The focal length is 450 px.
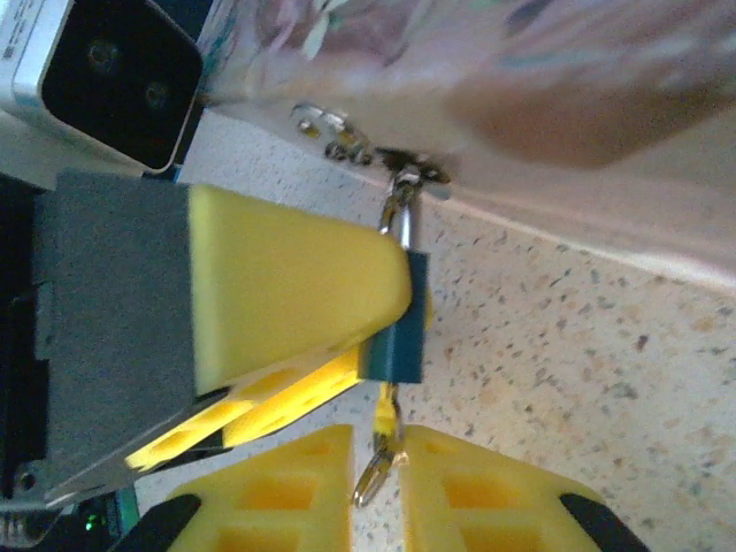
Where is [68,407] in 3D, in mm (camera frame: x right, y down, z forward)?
(-50, 21, 74)

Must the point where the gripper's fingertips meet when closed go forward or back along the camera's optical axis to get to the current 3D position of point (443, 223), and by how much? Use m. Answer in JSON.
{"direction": "forward", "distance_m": 0.071}

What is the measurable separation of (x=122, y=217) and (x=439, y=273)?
0.345 ft

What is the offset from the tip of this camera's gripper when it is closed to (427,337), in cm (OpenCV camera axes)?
(1.8, -1.5, 6.1)

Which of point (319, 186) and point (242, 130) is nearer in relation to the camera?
point (319, 186)

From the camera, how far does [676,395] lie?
0.309 ft

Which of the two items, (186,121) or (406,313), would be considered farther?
(186,121)

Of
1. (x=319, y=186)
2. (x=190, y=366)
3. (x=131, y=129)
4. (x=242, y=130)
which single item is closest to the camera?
(x=190, y=366)

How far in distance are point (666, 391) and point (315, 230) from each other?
8.2 cm

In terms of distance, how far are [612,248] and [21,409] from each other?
0.137 m

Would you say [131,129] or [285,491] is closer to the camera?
[285,491]

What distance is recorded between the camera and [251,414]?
104mm

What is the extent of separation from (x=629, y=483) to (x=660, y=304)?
40 millimetres

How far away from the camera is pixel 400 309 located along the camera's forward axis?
0.269 ft

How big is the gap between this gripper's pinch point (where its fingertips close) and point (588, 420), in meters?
0.052

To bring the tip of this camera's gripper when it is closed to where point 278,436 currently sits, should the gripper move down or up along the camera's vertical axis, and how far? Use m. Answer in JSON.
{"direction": "down", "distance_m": 0.038}

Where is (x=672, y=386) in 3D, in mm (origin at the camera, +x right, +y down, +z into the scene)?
(65, 23, 95)

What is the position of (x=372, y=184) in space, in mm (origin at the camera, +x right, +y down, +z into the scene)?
(1, -44, 208)

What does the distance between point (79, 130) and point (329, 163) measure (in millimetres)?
145

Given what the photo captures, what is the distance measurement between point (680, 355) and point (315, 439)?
0.258 feet

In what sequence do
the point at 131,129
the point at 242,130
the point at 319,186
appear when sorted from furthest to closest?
the point at 242,130 → the point at 319,186 → the point at 131,129

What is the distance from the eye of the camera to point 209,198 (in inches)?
2.95

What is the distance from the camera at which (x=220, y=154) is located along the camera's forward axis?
0.429 meters

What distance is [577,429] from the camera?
108mm

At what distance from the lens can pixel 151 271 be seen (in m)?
0.075

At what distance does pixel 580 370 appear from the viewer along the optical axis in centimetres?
11.1

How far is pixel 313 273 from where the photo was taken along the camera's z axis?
77 mm
